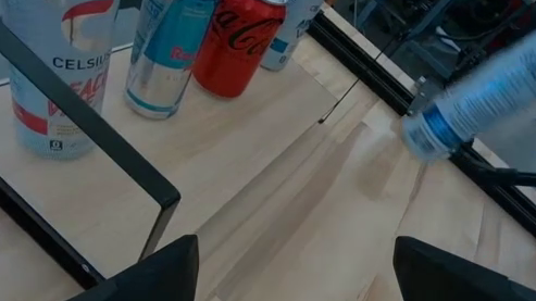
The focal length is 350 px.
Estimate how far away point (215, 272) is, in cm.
33.3
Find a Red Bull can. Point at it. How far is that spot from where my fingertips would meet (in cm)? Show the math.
Where the fingertips would meet: at (304, 255), depth ~ 11.0 cm
Red Bull can: at (174, 14), depth ~ 25.3 cm
Forward = object depth - fingertip depth = 25.3 - 11.0 = 14.3 cm
Right of the fingertips ~ -8.1 cm
Down from the fingertips ~ -14.9 cm
Straight-line distance = sqrt(forward**2 + right**2 + down**2) = sqrt(14.3**2 + (-8.1)**2 + (-14.9)**2) = 22.2 cm
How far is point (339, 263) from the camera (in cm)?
41.2
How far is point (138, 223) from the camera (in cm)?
27.6
